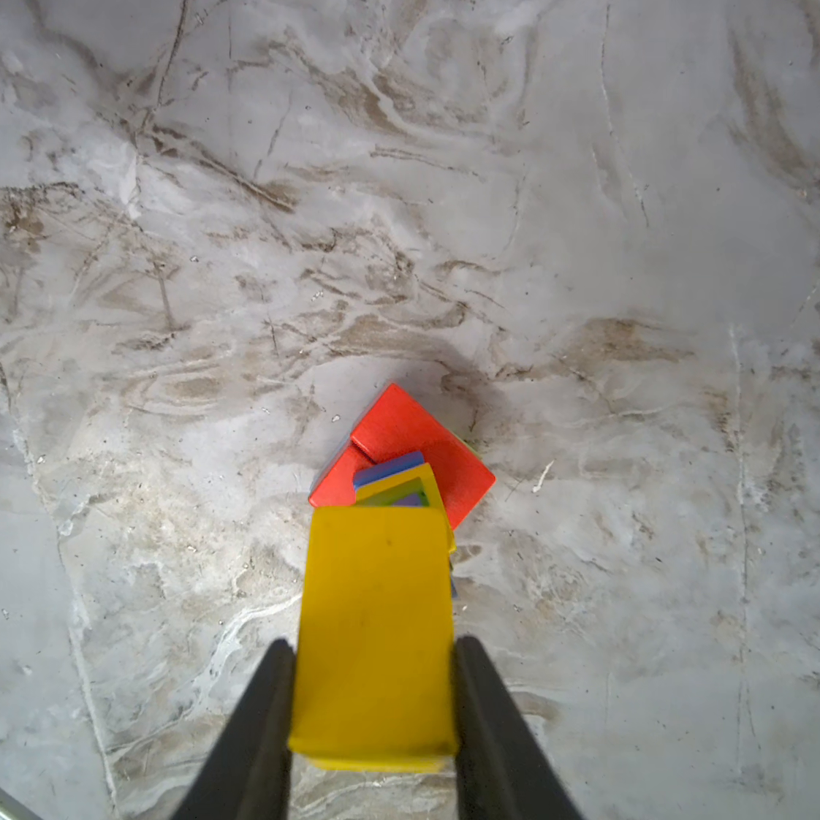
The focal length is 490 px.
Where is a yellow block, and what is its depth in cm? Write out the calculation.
Location: (373, 690)
Endpoints: (298, 640), (452, 637)
Span in pixels = sqrt((452 - 298)**2 + (640 - 637)**2) = 154 px
True span ~ 2.8 cm
Distance from the camera = focal length * true span / span in pixels = 490 * 2.8 / 154 = 8.9 cm
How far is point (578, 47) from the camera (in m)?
0.240
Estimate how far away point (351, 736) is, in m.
0.081
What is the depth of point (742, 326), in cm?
24.9
